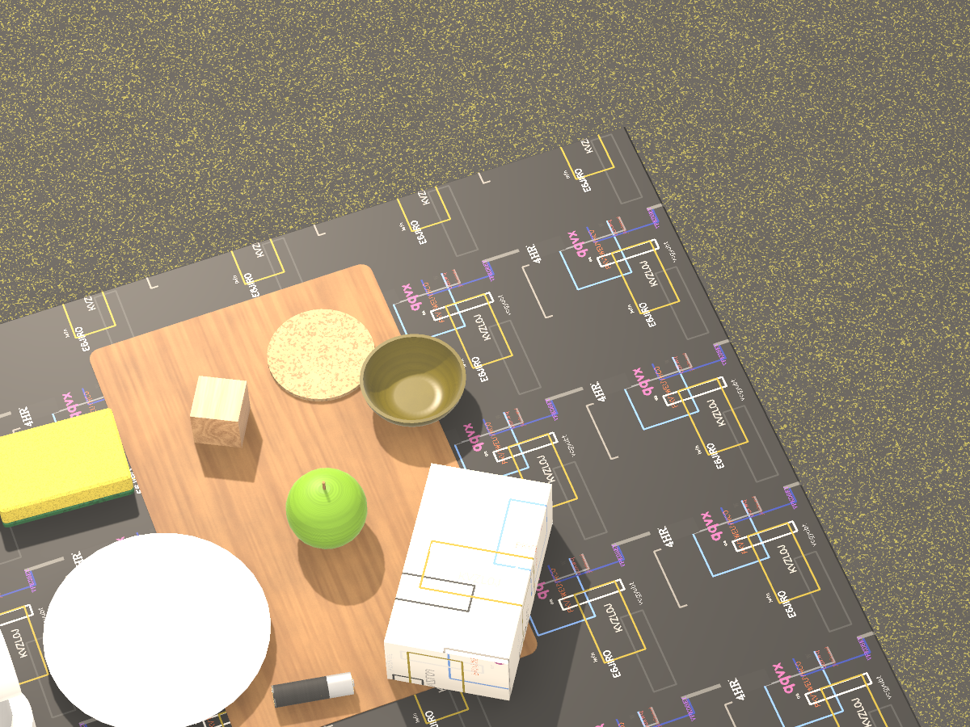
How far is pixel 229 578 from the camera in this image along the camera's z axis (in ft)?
10.455

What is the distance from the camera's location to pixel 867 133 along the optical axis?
419.6cm

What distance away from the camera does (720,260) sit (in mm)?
4109

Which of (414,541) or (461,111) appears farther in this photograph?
(461,111)

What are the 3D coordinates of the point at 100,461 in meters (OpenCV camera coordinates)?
(-0.320, 0.082, 3.235)

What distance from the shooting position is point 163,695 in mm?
3136

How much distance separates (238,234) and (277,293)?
0.796 m

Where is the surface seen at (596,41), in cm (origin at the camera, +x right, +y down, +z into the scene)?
(12.2, -35.5, 427.5)

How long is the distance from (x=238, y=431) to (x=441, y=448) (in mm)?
171

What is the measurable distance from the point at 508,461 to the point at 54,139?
44.39 inches

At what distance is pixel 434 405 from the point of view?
328.4 cm

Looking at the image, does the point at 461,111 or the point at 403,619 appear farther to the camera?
the point at 461,111

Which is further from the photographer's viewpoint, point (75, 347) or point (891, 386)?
point (891, 386)

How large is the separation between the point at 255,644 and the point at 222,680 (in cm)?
4.1

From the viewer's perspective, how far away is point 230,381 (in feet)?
10.691

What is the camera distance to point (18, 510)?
3.217 metres

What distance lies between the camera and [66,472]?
10.597 ft

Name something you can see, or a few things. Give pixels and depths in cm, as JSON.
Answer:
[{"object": "battery", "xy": [313, 689], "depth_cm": 312.2}, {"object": "box", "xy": [469, 582], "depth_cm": 312.2}]
